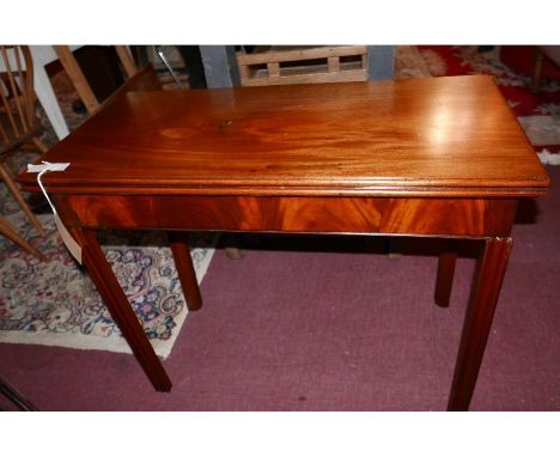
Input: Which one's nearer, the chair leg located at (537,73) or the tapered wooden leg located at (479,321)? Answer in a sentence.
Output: The tapered wooden leg is closer.
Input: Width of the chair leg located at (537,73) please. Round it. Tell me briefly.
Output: Something like 3 cm.
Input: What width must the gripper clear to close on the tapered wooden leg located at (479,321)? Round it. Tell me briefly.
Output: Something like 5 cm.
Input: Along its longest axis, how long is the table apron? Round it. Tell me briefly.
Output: Around 81 cm long.
